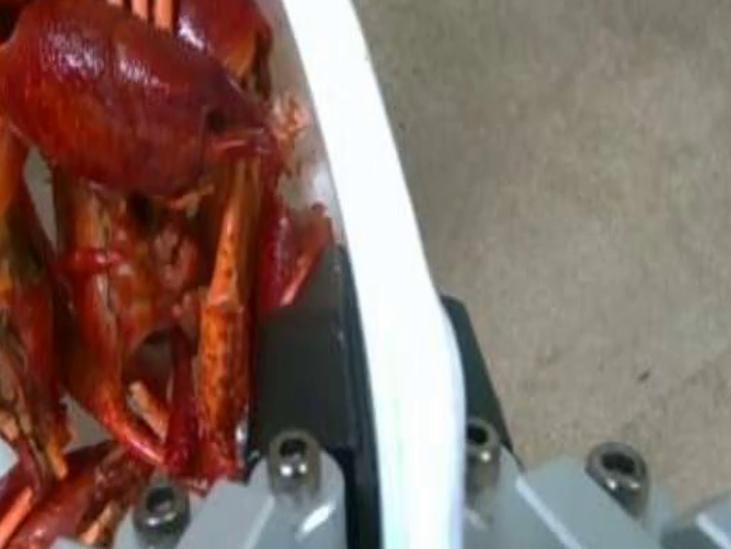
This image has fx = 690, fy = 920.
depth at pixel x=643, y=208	27.1 in
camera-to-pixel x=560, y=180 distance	28.0 in
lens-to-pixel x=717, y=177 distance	26.2 in
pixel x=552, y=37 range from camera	27.7 in
